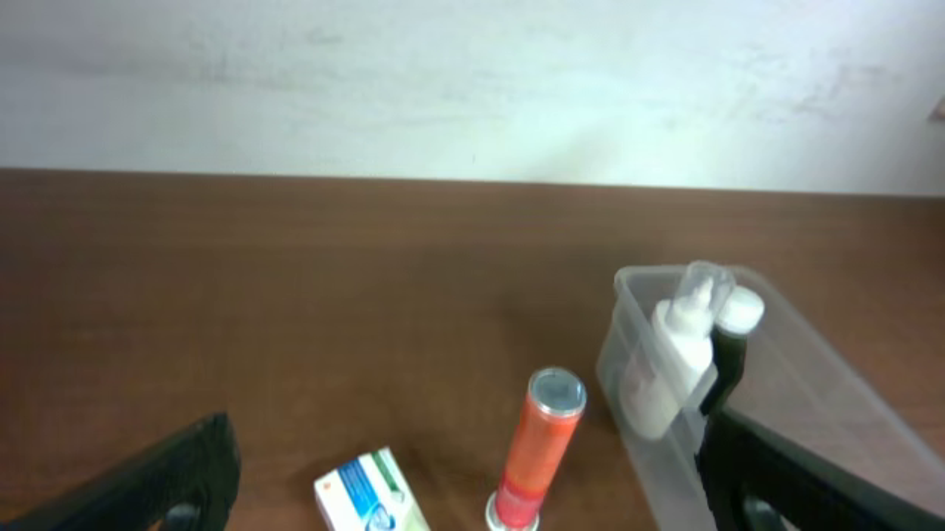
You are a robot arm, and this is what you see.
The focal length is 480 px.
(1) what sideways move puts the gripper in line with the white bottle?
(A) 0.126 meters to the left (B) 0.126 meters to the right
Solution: (B) 0.126 meters to the right
